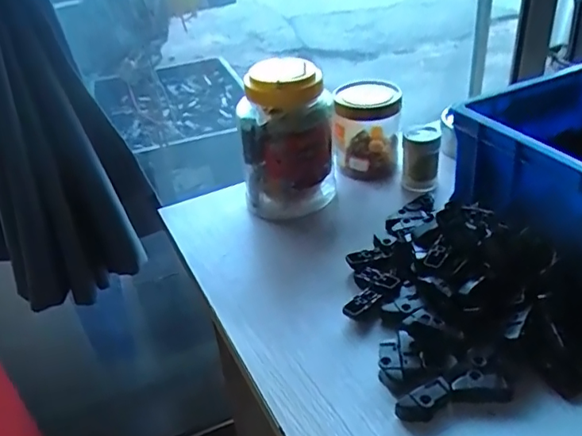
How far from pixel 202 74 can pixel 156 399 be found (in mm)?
974

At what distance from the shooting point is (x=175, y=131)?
1.312 metres

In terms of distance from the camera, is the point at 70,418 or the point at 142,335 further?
the point at 70,418

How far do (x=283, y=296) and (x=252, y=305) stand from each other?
0.116ft

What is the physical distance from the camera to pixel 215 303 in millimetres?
537

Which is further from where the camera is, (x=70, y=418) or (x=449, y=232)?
(x=70, y=418)

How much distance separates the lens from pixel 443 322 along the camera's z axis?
17.78 inches

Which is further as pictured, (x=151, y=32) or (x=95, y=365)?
(x=95, y=365)

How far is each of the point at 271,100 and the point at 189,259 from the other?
19.3cm

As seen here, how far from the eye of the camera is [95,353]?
4.178 feet

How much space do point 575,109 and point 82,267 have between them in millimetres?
619

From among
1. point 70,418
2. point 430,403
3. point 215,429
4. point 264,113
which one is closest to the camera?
point 430,403

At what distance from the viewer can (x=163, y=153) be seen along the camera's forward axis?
116.4 cm

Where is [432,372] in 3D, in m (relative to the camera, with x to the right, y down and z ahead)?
(0.112, 0.123, 0.427)

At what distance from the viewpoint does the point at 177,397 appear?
4.723ft

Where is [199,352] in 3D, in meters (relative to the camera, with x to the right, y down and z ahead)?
(-0.226, 0.333, 1.328)

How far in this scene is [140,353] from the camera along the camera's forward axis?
1.297m

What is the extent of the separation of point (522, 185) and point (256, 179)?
29.1 centimetres

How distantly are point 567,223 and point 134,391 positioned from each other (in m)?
1.218

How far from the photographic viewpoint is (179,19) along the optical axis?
114.3 cm

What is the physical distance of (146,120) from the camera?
1.353m

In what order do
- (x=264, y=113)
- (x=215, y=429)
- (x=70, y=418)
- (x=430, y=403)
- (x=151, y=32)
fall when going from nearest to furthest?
(x=430, y=403), (x=264, y=113), (x=151, y=32), (x=215, y=429), (x=70, y=418)

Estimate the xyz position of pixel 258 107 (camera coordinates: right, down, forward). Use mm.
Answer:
(-36, -122, 589)
